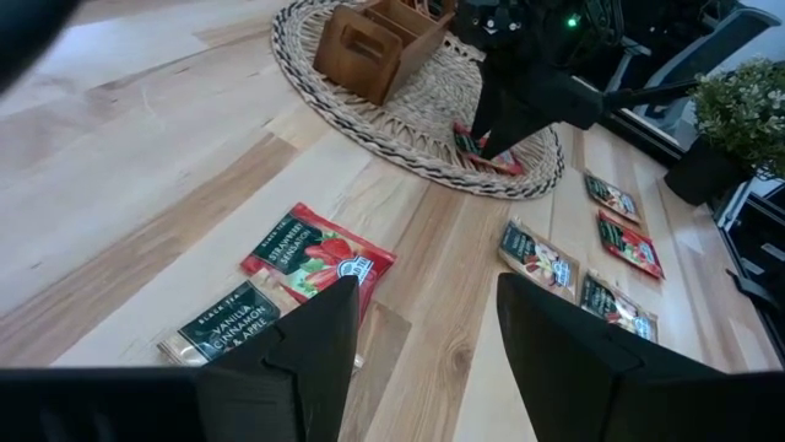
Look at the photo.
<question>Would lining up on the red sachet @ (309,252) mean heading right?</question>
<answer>nope</answer>
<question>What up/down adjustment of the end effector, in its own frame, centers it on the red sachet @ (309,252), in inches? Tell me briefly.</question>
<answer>It's 1.8 in down.</answer>
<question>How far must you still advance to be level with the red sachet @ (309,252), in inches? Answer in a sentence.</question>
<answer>Depth-wise, along the approach, the red sachet @ (309,252) lies in front of the fingers by 5.1 in.</answer>
